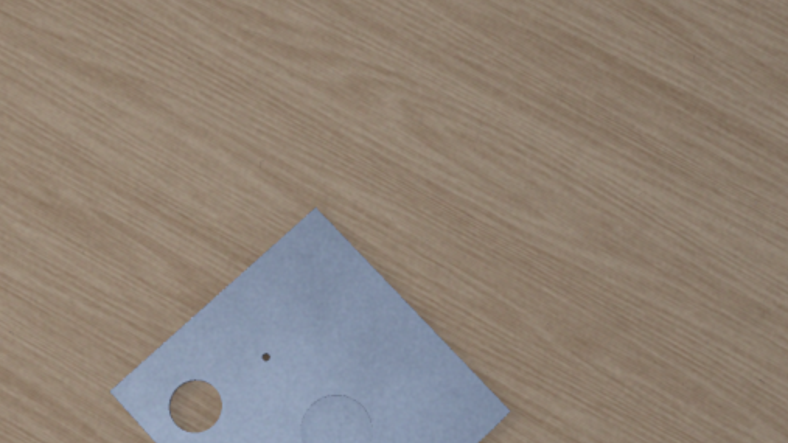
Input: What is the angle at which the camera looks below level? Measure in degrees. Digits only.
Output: 75
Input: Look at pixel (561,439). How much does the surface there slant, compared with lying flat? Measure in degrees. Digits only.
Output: 0
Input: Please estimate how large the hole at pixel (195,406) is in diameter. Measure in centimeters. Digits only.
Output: 4
